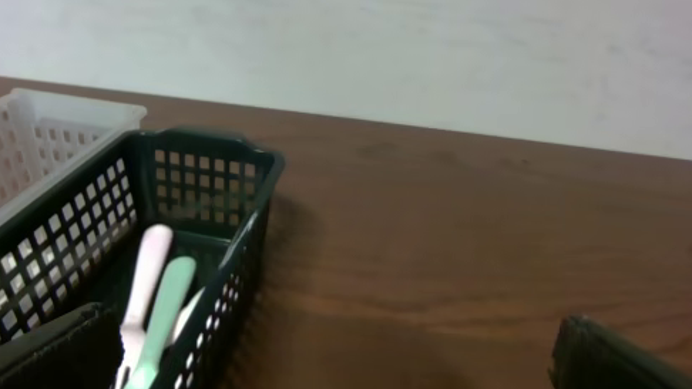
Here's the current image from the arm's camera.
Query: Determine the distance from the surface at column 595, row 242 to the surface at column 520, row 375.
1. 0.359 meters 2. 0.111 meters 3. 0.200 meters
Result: 3
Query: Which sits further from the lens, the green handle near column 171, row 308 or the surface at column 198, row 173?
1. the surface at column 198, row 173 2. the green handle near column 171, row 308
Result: 1
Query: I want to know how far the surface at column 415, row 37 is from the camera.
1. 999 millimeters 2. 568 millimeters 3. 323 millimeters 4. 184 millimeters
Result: 2
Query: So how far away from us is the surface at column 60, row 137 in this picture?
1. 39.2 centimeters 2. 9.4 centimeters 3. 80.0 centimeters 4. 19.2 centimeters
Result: 1
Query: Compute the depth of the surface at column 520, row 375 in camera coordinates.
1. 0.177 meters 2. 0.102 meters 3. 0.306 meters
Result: 3
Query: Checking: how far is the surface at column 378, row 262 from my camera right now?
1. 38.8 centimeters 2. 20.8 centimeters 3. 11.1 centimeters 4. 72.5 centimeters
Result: 1
